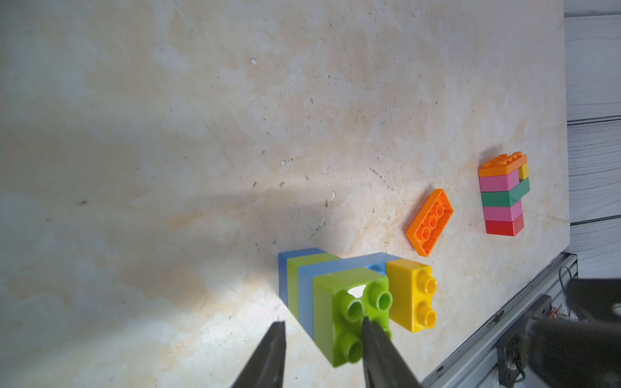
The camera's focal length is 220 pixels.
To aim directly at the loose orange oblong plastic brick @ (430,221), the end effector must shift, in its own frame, down.
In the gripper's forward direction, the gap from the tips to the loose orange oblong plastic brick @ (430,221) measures 13.4cm.
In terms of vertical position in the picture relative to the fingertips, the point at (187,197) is further up.
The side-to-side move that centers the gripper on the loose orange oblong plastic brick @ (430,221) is 11.8cm right.
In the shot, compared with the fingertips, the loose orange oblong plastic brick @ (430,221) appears higher.
